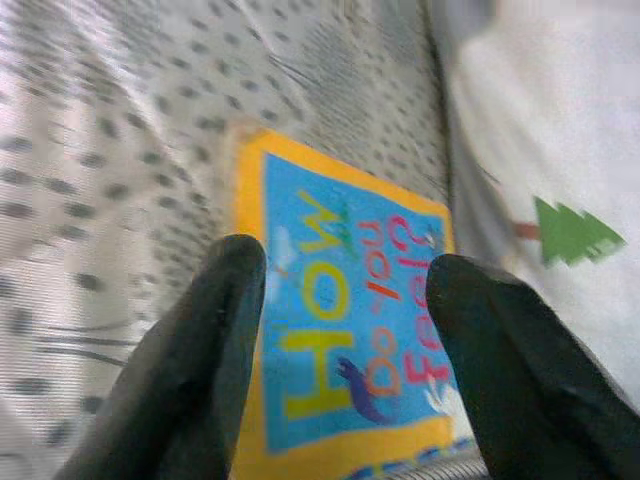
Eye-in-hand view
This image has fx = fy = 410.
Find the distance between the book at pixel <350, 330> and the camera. Around 186mm.
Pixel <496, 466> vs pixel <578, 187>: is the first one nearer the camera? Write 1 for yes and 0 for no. 1
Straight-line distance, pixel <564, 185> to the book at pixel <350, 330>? Around 167mm.
